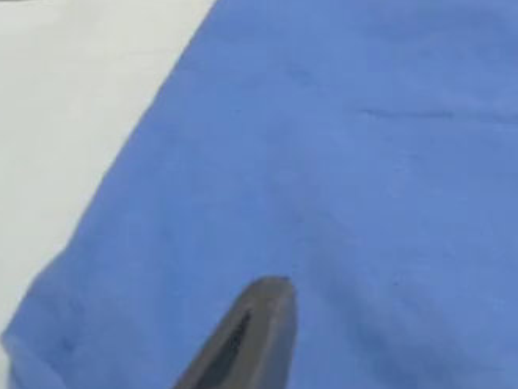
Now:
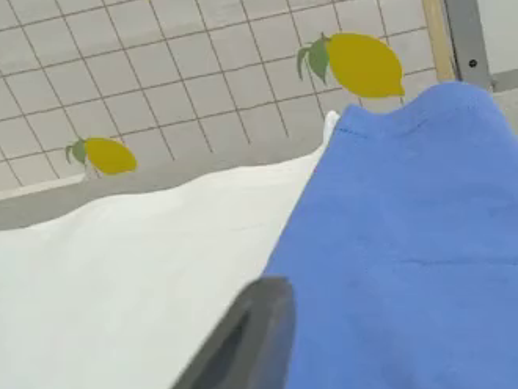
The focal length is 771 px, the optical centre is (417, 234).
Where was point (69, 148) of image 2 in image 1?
out of view
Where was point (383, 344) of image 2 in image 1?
[315, 231]
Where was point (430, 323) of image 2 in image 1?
[387, 204]
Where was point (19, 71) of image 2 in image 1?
out of view
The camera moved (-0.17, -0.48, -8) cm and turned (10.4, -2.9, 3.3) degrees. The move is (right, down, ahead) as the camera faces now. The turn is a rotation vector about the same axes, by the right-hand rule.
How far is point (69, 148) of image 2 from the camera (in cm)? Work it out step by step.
Same point in image 1: out of view, so can't triangulate
Depth ≈ 95.0 cm
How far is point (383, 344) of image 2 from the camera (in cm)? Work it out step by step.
Same point in image 1: (315, 231)
Lens distortion: small
Corrected for the turn = (315, 231) rotated by (-10.4, 2.9, -3.3) degrees = (357, 377)
Parallax in y = 377 - 344 = 33 px
Pixels from centre = 377 - 234 = 143 px
Depth = (focal length * move down - pixels from centre * move ahead) / parallax = (771 * (-0.48) - 143 * (-8)) / 33 = (-370.08 - (-1144)) / 33 = 773.92 / 33 = 23.5 cm
